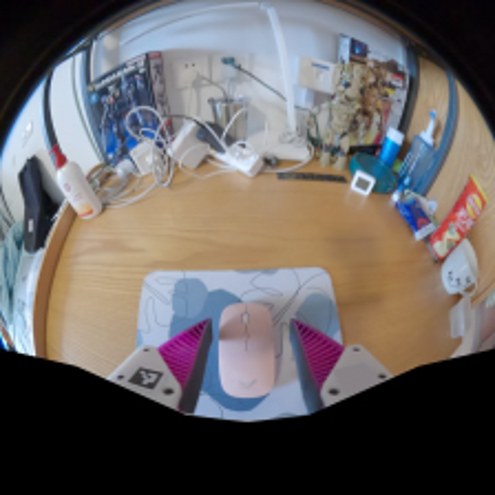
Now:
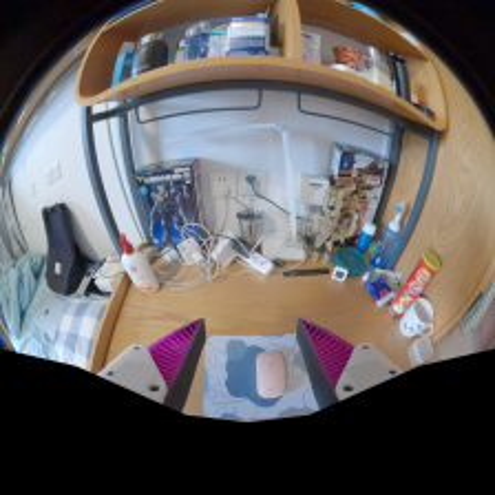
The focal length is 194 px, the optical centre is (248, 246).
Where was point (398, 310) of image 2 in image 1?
[441, 251]
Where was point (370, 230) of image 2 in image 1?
[396, 138]
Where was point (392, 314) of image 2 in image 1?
[433, 256]
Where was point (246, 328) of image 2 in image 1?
[210, 257]
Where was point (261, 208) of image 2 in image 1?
[245, 96]
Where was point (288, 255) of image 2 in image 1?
[285, 152]
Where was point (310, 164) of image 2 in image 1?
[310, 49]
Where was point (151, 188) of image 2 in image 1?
[102, 93]
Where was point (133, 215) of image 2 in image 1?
[91, 138]
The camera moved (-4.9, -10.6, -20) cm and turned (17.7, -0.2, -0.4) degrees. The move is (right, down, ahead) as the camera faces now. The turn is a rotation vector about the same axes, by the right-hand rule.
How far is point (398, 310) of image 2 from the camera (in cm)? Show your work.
In image 1: (441, 251)
Lens distortion: too large to triangulate
Depth by eye ≈ 42.4 cm
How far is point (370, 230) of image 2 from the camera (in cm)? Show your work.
In image 1: (396, 138)
Lens distortion: too large to triangulate
Depth by eye ≈ 57.0 cm
